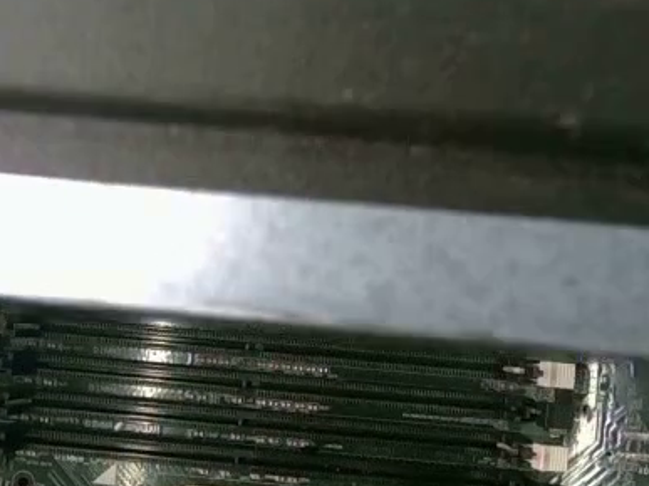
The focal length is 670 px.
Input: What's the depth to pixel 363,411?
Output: I'd say 18 centimeters.
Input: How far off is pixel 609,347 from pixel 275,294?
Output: Approximately 2 centimeters.
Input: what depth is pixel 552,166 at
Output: The camera is 4 centimeters from pixel 552,166.
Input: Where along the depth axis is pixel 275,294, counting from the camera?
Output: 3 centimeters from the camera.
